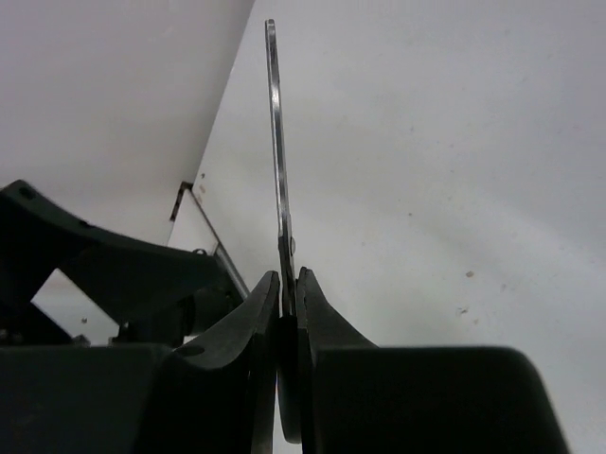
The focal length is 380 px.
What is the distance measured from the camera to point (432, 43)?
307 mm

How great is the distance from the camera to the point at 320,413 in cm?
3.0

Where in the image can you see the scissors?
(276, 142)

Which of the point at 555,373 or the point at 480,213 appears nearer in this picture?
the point at 555,373

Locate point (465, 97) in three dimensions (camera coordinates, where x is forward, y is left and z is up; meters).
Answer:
(0.277, -0.120, 0.098)

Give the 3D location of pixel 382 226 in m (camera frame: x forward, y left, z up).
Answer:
(0.329, -0.068, 0.003)

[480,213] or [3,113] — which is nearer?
[480,213]

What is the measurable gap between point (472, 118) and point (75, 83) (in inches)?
22.88

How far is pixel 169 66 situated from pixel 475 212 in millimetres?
559

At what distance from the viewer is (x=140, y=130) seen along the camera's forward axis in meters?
0.650

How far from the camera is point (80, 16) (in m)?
0.531

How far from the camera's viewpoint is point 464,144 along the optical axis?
10.81 inches

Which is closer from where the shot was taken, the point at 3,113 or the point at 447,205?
the point at 447,205

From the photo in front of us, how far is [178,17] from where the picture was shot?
23.01 inches

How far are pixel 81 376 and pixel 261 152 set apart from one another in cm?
49.8

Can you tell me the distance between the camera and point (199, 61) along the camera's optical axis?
24.93 inches

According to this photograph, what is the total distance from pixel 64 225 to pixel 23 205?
0.067 feet

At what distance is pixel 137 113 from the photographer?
635 mm
